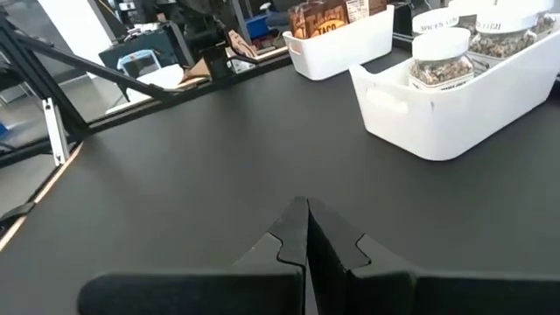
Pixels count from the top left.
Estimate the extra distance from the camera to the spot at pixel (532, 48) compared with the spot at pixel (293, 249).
about 18.8 cm

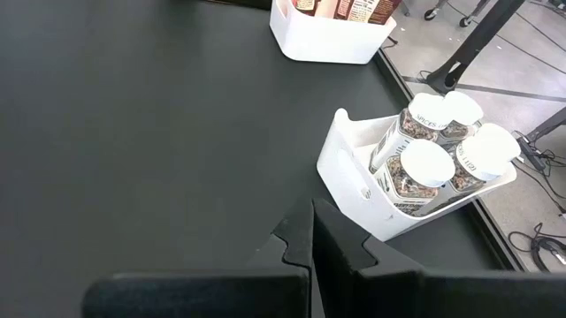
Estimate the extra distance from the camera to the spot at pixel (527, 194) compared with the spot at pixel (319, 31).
about 125.6 cm

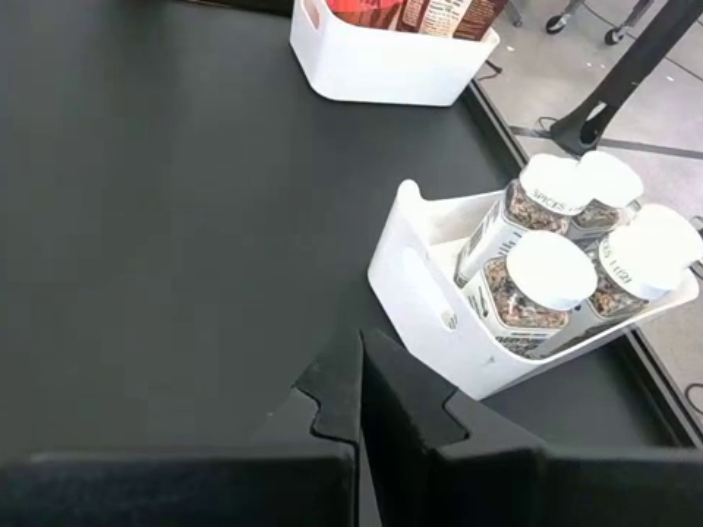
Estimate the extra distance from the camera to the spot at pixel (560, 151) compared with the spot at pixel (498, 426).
about 220.4 cm

